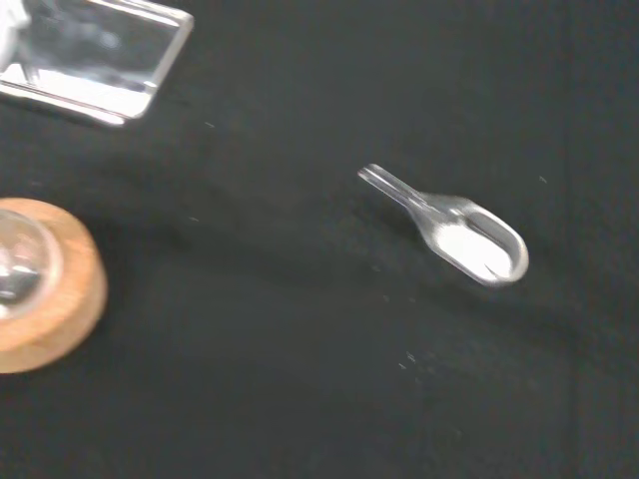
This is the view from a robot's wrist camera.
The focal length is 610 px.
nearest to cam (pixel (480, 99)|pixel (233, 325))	pixel (233, 325)
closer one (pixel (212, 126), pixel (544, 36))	pixel (212, 126)
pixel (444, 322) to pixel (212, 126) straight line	182 mm
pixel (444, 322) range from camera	327 mm
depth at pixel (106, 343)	298 mm
